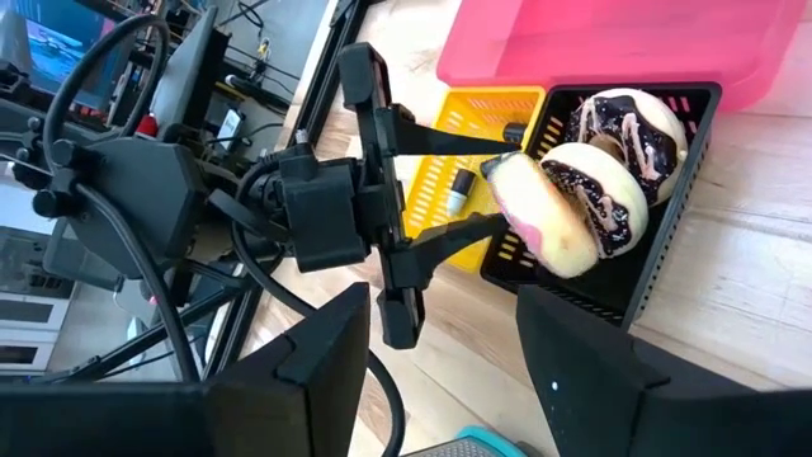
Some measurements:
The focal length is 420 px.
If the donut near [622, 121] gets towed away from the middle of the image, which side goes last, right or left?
left
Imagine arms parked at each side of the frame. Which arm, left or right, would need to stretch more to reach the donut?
left
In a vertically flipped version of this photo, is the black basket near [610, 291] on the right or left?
right
